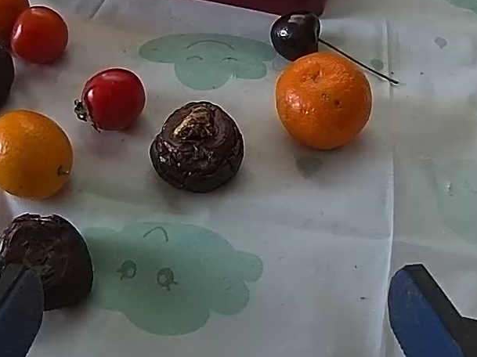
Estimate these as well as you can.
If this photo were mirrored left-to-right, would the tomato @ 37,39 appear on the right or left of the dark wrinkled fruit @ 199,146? right
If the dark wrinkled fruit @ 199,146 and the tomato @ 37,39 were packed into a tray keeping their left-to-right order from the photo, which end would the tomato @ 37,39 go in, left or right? left
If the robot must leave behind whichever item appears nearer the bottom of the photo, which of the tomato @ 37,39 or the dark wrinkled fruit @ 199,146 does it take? the tomato
